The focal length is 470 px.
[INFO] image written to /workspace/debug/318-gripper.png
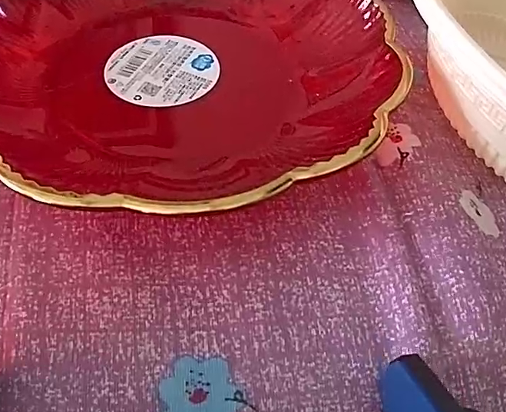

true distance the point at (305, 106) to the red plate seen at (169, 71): 0.052m
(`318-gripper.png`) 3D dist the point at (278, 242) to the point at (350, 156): 0.033m
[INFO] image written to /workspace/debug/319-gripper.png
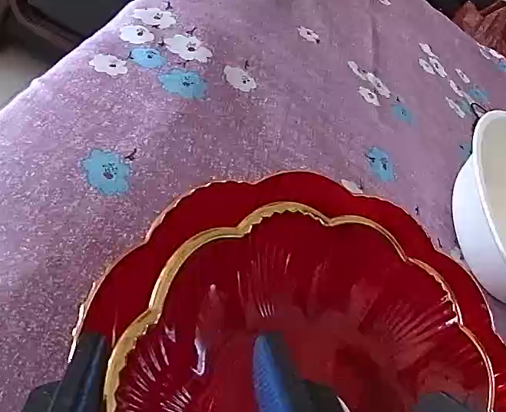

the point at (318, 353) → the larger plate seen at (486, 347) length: 0.086m
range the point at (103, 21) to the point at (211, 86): 0.890m
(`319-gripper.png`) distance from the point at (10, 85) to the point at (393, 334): 1.252m
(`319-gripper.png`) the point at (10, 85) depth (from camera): 1.134m
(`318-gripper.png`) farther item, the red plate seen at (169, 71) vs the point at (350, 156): The red plate seen at (169, 71)
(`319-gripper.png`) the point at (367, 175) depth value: 0.291m
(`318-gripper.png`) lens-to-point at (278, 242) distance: 0.135m
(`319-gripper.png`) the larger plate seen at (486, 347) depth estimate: 0.183m
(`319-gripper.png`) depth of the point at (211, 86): 0.251m
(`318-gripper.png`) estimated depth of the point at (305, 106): 0.165m
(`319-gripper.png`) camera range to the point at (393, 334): 0.175m
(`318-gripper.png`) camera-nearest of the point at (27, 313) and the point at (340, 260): The point at (27, 313)
